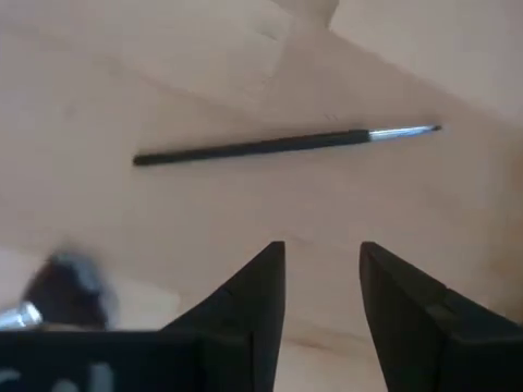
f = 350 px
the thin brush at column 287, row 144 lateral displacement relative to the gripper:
Left by 0.014 metres.
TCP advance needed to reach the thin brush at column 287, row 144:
0.058 metres.
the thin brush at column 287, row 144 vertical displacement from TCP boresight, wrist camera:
Up by 0.022 metres.
